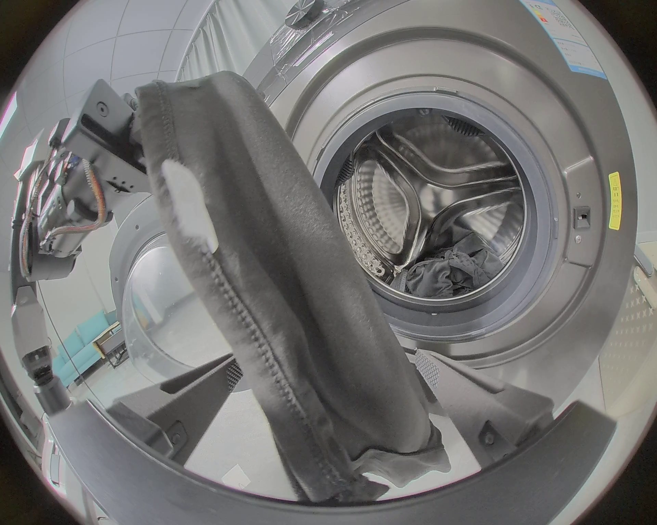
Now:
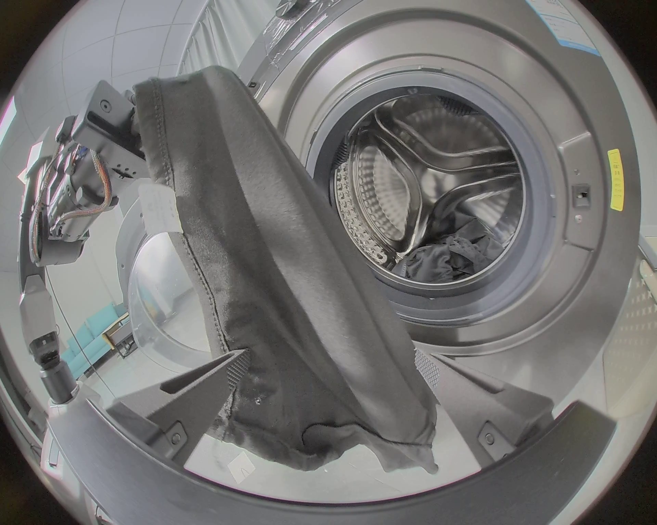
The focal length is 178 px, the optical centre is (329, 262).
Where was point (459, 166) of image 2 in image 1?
[457, 181]
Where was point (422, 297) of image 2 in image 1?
[424, 312]
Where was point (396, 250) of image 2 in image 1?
[394, 263]
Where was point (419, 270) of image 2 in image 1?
[419, 284]
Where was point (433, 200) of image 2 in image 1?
[432, 214]
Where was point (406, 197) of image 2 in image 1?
[404, 210]
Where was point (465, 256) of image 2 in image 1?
[464, 270]
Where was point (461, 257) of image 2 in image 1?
[460, 271]
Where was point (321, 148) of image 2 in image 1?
[328, 165]
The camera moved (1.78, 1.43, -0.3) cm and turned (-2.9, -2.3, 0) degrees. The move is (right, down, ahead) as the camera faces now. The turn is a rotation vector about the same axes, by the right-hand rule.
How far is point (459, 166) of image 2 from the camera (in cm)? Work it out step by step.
Same point in image 1: (457, 181)
Lens distortion: too large to triangulate
Depth ≈ 32.1 cm
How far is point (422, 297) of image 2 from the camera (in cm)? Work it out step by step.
Same point in image 1: (424, 312)
Lens distortion: too large to triangulate
Depth ≈ 29.1 cm
